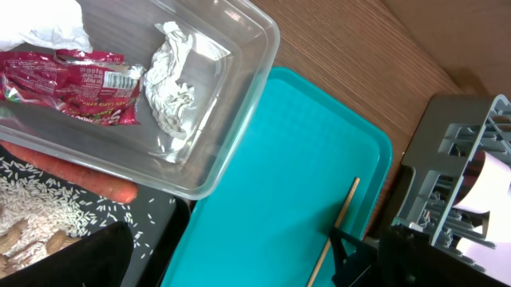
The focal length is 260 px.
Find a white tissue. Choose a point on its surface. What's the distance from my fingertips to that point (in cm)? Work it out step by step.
Where the fingertips would meet: pixel (253, 235), depth: about 9.5 cm
White tissue: pixel (169, 95), depth: about 28.3 cm
Forward = object depth - fingertip depth = 28.3 - 9.5 = 18.8 cm
Right of the fingertips: about -9.4 cm
Down from the fingertips: about -8.7 cm
Total distance = sqrt(forward^2 + right^2 + down^2) = sqrt(18.8^2 + (-9.4)^2 + (-8.7)^2) = 22.7 cm
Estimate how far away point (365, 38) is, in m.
0.429
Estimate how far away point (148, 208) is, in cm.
31.2
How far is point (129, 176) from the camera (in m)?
0.210
